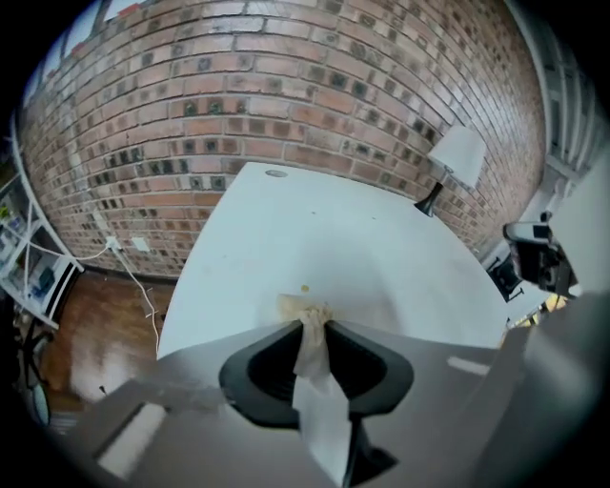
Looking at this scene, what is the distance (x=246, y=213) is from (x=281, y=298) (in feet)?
0.478

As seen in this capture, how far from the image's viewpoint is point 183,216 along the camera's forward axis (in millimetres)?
465

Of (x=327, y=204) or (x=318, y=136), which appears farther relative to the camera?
(x=318, y=136)

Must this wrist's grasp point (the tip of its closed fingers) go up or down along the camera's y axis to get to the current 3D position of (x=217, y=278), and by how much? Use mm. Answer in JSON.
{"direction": "up", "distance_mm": 25}

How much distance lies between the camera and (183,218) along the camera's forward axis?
1.543 ft

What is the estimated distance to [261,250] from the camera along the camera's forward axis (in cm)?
16.2

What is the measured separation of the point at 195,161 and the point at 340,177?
487 millimetres

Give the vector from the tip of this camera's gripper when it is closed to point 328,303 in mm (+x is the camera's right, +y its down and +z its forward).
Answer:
(10, 0, 25)

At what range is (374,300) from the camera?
14.9 cm

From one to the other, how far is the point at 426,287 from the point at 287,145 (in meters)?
0.492

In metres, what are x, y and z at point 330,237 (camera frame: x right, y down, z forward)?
(0.030, -0.017, 0.208)

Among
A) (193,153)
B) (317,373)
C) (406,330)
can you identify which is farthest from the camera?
(193,153)

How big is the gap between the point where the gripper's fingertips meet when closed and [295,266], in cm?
6.3

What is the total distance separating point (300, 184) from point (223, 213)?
20.3 centimetres

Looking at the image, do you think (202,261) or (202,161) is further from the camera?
(202,161)

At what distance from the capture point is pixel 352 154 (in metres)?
0.427

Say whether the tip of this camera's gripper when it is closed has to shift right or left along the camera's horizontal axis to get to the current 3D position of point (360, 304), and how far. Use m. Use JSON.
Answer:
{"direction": "right", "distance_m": 0.045}

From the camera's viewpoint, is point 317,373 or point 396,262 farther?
point 396,262

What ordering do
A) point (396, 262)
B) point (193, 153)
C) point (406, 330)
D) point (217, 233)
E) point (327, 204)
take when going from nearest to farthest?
point (406, 330)
point (217, 233)
point (396, 262)
point (327, 204)
point (193, 153)

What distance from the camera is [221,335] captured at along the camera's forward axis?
9.2cm

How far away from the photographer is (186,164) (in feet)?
1.121

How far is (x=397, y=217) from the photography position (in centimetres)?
34.8

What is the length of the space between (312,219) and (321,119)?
351 millimetres

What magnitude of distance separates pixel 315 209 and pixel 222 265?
0.184 metres

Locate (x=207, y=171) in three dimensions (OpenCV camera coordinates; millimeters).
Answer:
(-336, -256, 379)

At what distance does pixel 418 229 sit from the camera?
339 millimetres

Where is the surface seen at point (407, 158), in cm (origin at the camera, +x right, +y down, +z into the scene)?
(38.2, -35.7, 44.7)
